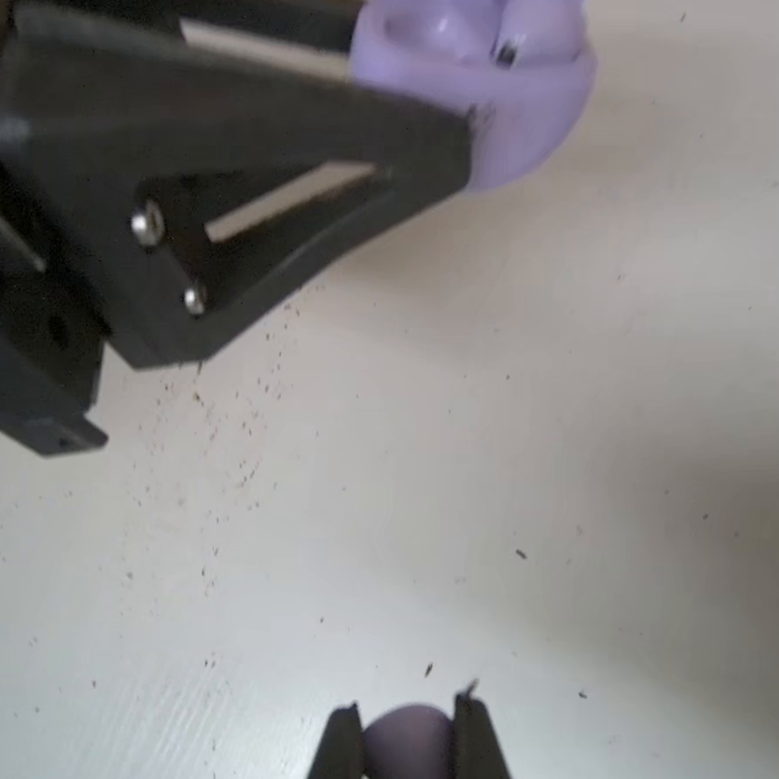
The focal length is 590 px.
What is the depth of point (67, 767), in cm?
25.2
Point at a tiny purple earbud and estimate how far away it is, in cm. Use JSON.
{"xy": [544, 30], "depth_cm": 10.9}
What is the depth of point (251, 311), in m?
0.134
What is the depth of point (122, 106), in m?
0.092
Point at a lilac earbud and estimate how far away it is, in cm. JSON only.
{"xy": [410, 738], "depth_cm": 8.7}
